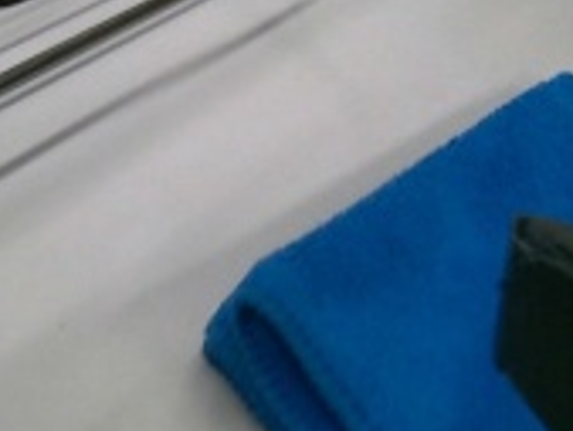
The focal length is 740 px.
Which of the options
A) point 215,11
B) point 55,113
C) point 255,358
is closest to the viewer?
point 255,358

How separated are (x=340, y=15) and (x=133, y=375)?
0.146 meters

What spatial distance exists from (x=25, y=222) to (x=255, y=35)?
0.330ft

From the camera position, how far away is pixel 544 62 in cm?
26.4

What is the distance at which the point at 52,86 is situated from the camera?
0.683 feet

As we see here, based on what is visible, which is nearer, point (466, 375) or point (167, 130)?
point (466, 375)

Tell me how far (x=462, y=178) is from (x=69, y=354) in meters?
0.109

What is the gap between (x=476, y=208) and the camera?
197 mm

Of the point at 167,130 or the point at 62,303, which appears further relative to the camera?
the point at 167,130

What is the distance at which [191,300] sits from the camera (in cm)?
18.2

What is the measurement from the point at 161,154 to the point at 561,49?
14.8cm

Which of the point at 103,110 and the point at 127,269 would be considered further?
the point at 103,110

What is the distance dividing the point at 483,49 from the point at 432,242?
101mm

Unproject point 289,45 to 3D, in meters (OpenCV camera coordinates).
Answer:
(0.000, -0.055, 0.240)

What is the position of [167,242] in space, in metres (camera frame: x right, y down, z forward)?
(-0.031, 0.007, 0.189)

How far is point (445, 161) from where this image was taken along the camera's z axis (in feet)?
0.655

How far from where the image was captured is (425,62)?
25.1 cm

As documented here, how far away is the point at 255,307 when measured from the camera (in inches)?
6.38

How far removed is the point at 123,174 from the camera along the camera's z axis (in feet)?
0.647

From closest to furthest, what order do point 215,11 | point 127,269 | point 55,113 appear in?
point 127,269, point 55,113, point 215,11

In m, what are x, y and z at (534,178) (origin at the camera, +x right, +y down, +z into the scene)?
(0.065, -0.010, 0.210)

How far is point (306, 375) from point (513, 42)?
158 mm

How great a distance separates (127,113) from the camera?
8.25 inches
